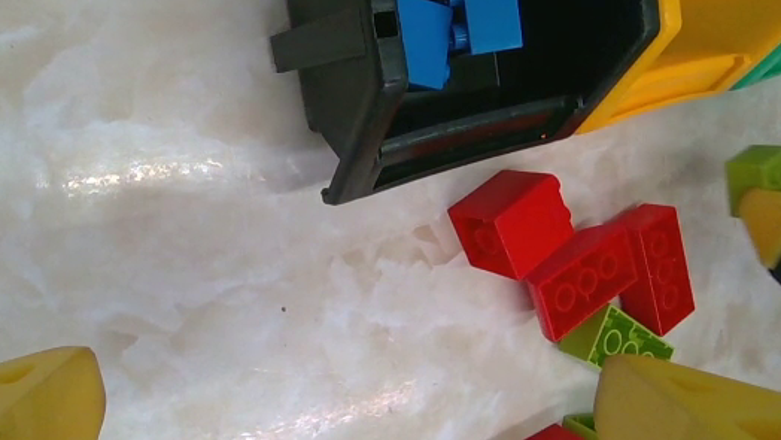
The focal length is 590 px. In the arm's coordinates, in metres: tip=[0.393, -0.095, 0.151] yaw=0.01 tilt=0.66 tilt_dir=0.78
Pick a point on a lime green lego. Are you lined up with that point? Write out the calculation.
Lime green lego: at (763, 166)
Going straight down, the gripper lands at: (164, 256)
Error right in the picture ≈ 0.284 m
Error up in the picture ≈ 0.034 m
Picture right, in the arm's axes = (cos(yaw), sin(yaw)) = (cos(0.01), sin(0.01)) = (1.000, 0.010)
Picture up, in the arm's axes = (-sin(yaw), cos(yaw)) = (-0.010, 1.000)
Move = error right × picture right + error up × picture up = 0.284 × (1.000, 0.010) + 0.034 × (-0.010, 1.000) = (0.284, 0.037) m
Goal = tip + move = (0.393, -0.095) + (0.284, 0.037) = (0.677, -0.058) m
Length of the move = √(0.284² + 0.037²) = 0.286 m
Lined up (within 0.02 m)? 0.286 ≥ 0.02, so no
